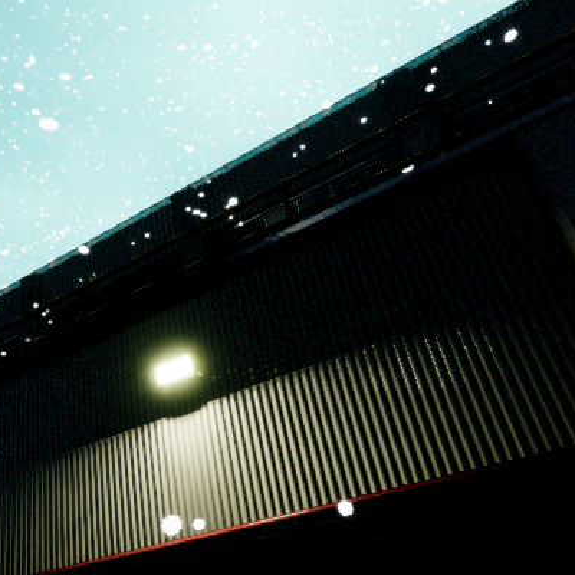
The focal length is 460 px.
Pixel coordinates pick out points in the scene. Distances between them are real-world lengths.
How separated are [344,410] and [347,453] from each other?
0.36m

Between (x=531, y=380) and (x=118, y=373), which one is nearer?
(x=531, y=380)

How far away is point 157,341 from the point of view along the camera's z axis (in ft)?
16.2

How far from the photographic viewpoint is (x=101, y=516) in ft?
14.1

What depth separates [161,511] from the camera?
4.07 metres

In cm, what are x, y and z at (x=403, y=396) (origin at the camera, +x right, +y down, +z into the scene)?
(93, 89, 369)

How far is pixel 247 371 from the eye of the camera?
4340 mm

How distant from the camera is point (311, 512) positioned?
11.7ft

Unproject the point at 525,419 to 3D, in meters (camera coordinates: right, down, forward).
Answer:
(1.70, 0.95, 3.30)

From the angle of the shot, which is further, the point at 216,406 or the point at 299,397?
the point at 216,406

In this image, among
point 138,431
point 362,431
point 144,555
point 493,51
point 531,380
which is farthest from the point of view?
point 493,51

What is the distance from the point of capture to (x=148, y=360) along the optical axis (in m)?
4.88

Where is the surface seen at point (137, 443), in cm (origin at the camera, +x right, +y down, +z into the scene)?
(-156, 161, 449)

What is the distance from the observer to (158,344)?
4.91m

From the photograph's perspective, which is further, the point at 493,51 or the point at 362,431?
the point at 493,51

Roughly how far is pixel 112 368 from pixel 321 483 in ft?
9.05

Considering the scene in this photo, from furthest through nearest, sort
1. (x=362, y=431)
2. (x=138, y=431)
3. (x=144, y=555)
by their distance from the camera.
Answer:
1. (x=138, y=431)
2. (x=144, y=555)
3. (x=362, y=431)

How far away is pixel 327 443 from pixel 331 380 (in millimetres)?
549

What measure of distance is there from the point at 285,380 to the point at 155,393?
4.86 feet

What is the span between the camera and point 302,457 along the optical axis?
3784 mm

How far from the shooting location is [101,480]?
4.48m

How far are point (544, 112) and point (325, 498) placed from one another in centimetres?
348

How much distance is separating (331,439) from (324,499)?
49 cm
